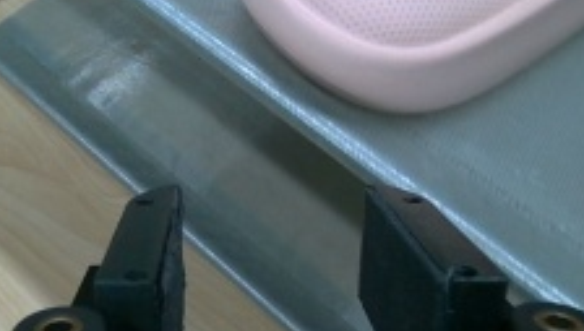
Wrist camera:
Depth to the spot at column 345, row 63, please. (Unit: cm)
Approximately 16.7 cm
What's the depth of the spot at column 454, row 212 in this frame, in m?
Approximately 0.163 m
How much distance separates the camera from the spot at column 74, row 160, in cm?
Approximately 36.6 cm
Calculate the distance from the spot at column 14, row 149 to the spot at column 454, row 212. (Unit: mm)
Approximately 308 mm
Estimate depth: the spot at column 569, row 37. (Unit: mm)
Approximately 203 mm
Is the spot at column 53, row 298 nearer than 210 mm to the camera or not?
No
